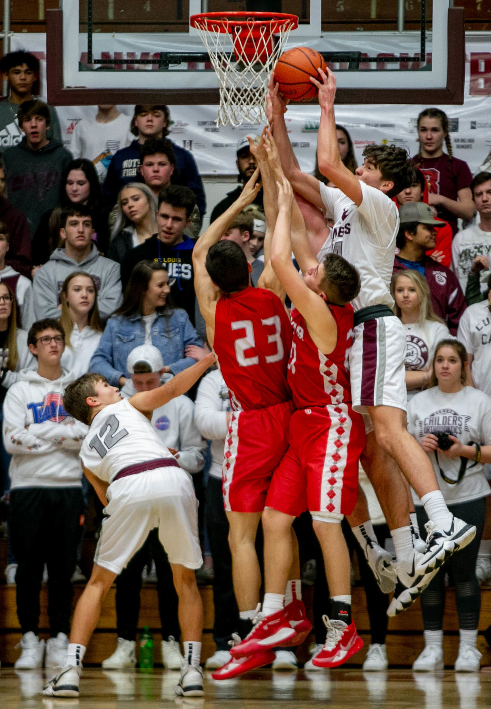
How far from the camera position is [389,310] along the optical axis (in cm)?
1089

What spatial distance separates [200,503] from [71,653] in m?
3.20

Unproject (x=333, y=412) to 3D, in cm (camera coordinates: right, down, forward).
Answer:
(49, 32, 1064)

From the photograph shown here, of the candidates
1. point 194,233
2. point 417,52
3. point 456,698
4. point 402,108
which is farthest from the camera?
point 402,108

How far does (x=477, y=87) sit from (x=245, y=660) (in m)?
10.9

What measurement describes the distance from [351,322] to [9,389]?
4.17 metres

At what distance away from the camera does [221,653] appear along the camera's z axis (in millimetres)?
13227

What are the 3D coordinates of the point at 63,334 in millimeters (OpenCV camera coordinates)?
(-1364, -147, 14336)

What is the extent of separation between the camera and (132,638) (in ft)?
44.5

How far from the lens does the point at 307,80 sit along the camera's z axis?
1096cm

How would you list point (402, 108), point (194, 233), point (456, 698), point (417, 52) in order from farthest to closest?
1. point (402, 108)
2. point (194, 233)
3. point (417, 52)
4. point (456, 698)

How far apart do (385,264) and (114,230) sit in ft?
20.1

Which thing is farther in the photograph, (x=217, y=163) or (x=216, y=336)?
(x=217, y=163)

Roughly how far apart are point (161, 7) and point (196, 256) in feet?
9.27

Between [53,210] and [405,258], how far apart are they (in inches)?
126

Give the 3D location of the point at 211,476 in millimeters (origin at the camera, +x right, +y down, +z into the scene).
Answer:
(-240, 869, 13617)

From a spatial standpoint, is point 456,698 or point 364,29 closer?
point 456,698

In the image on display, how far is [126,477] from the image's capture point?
11.6m

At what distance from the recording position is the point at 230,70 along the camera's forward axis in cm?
1254

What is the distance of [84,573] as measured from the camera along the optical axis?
48.6 ft

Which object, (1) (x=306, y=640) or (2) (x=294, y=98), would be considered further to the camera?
(1) (x=306, y=640)

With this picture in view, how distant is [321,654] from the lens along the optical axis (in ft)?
34.0

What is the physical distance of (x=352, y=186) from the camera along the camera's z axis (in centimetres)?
1052
